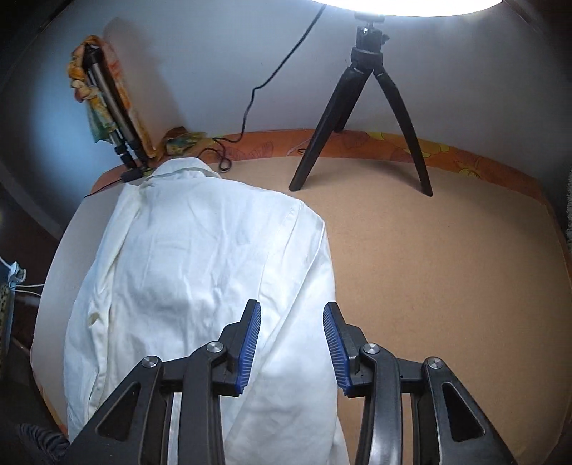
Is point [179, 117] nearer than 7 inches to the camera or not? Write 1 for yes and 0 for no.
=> 0
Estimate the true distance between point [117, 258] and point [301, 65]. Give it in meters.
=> 0.365 meters
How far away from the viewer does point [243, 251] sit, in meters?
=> 0.201 meters
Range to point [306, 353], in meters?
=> 0.150 meters
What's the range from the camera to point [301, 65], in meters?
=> 0.232 meters
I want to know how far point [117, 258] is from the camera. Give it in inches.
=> 9.1 inches
